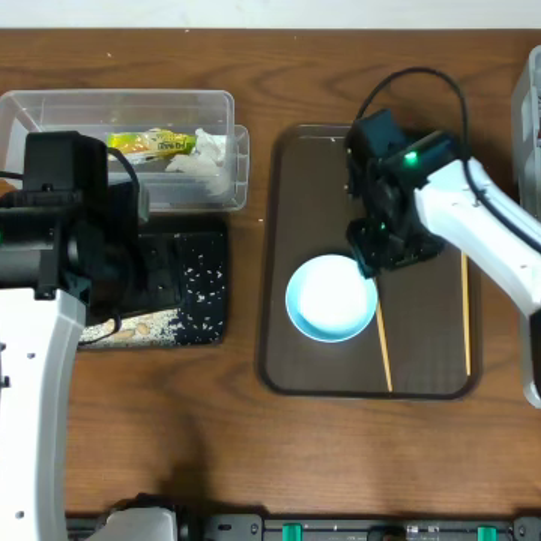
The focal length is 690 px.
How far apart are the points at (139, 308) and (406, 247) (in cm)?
30.7
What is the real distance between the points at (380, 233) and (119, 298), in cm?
31.2
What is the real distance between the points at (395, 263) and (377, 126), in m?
0.168
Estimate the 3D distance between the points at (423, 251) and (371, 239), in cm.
6.2
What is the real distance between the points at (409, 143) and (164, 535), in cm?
45.6
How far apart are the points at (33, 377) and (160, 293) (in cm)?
20.3
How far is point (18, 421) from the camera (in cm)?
40.6
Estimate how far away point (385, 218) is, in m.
0.752
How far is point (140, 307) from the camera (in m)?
0.612
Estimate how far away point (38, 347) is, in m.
0.420
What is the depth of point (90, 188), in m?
0.530
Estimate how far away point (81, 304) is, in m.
0.467
